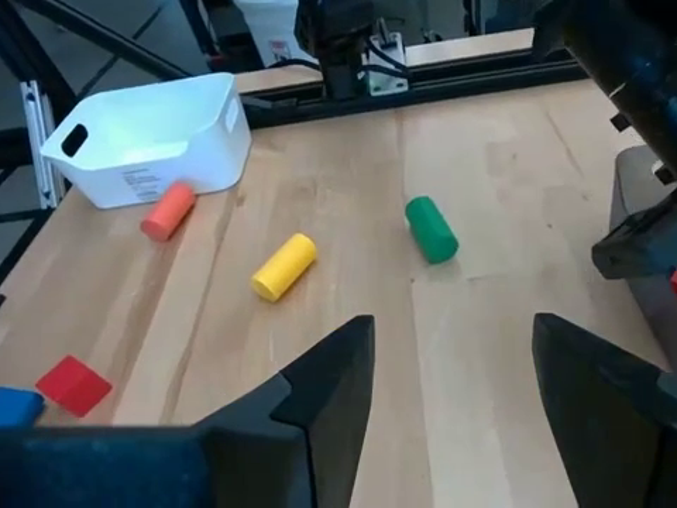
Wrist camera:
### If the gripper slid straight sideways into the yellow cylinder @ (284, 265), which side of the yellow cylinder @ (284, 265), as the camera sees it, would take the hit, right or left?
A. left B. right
B. right

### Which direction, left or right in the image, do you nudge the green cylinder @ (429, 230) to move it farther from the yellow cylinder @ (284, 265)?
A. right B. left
A. right

